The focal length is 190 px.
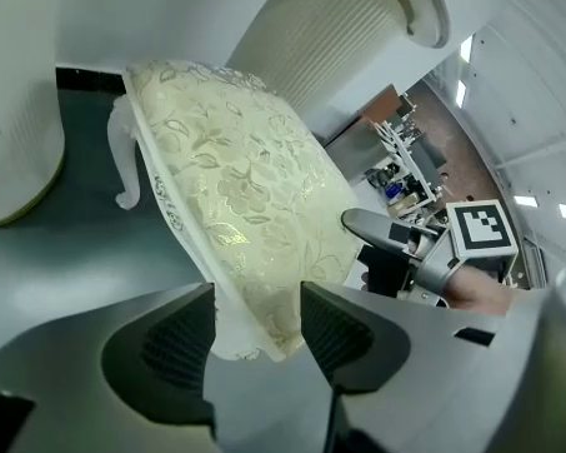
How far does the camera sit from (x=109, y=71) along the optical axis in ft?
1.14

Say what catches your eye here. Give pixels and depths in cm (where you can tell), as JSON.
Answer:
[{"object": "pedestal", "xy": [321, 31], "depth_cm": 22.9}, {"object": "curved white stool leg", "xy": [125, 165]}]

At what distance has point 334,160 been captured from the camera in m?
1.44

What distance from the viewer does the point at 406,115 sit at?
9.007 ft

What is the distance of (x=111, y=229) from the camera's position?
36.8cm

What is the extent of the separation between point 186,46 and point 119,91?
323 mm

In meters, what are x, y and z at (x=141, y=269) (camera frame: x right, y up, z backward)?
(-0.344, -0.121, -0.396)

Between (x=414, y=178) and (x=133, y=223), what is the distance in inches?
162.71

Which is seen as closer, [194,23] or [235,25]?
[194,23]

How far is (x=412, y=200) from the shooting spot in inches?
110.68

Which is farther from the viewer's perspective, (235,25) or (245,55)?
(235,25)

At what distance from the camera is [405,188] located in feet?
10.79

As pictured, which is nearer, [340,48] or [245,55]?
[340,48]

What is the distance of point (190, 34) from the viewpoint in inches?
14.82

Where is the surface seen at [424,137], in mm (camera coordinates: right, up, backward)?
(2451, 1400, -2594)

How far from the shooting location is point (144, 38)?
0.31m

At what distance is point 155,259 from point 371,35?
27.69 inches

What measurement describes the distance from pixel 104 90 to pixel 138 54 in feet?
0.67
